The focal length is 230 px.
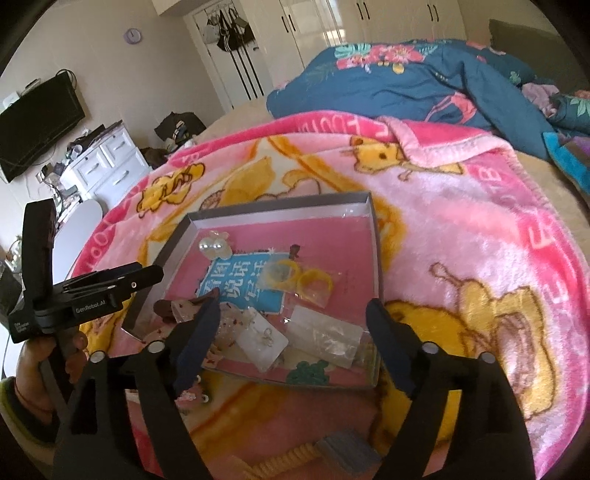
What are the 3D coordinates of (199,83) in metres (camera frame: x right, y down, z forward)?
(-1.276, -2.163, 2.315)

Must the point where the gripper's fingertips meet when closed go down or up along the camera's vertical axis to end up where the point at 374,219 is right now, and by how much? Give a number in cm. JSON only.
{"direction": "up", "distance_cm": 6.3}

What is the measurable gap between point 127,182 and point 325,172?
4.792 feet

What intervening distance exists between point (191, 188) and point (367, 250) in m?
0.453

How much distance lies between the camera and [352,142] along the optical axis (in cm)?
41.8

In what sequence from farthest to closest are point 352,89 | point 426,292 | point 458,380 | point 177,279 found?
point 352,89 > point 177,279 > point 426,292 > point 458,380

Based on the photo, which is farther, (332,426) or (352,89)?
(352,89)

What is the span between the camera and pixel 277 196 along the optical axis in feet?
1.259

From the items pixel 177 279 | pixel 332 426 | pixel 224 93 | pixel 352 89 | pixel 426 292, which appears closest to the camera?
pixel 332 426

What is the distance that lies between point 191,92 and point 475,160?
3.061m

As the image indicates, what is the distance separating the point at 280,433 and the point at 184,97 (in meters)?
3.040

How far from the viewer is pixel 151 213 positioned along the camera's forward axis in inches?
19.09

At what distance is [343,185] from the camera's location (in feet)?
1.166

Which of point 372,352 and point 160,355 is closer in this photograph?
point 160,355

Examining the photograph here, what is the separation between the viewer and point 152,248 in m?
0.389

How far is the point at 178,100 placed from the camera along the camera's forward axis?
6.599ft

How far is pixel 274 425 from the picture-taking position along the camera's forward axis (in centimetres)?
15.1

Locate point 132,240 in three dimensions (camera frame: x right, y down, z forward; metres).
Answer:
(-0.380, -0.005, 0.436)

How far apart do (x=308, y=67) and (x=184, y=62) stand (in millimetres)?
2683

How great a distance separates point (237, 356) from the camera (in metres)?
0.207

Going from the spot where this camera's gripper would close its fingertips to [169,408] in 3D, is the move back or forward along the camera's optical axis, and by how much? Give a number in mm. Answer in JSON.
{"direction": "back", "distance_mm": 85}

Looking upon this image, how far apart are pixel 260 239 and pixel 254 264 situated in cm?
4.7

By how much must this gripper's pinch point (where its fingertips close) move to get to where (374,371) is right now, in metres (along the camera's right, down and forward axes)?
(0.059, 0.058, 0.011)

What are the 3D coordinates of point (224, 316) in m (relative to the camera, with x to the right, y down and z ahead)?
(-0.067, 0.072, 0.206)

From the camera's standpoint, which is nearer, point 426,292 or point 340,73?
point 426,292

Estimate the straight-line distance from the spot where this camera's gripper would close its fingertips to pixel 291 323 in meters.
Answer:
0.087

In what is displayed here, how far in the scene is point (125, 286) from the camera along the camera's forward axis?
14.9 cm
